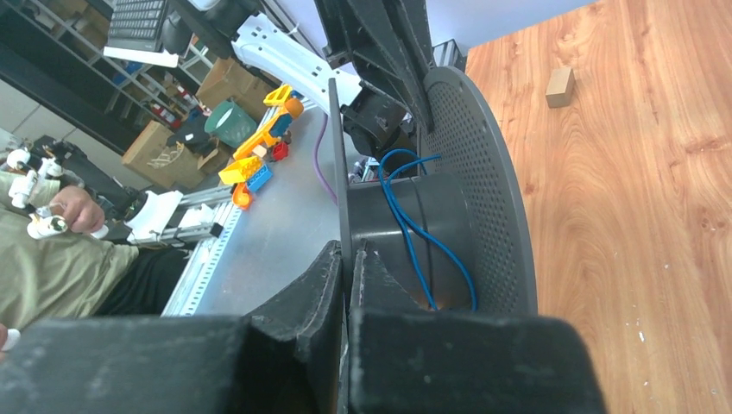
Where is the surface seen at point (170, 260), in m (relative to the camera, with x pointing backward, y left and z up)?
(-1.078, 0.561, -0.162)

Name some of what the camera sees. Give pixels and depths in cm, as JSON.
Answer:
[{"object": "small wooden block", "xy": [560, 84], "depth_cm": 49.2}]

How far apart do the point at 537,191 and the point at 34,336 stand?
1.599 feet

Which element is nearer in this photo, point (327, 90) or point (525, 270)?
point (525, 270)

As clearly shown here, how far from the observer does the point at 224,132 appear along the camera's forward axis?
3.031m

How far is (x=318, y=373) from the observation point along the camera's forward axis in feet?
0.208

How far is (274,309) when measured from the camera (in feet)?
0.261

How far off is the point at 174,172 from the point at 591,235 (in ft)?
11.875

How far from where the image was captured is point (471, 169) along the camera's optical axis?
0.597 feet

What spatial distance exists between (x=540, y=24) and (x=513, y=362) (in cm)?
73.1

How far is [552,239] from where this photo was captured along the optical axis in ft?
1.345

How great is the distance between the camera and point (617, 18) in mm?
532

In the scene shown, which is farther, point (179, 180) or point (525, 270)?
point (179, 180)

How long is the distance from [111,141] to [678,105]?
4744mm

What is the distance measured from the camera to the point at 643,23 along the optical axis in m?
0.500

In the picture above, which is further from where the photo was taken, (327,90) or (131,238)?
(131,238)

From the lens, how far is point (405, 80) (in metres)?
0.229

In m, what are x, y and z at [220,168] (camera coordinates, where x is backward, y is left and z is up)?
(-3.458, 1.326, 0.339)
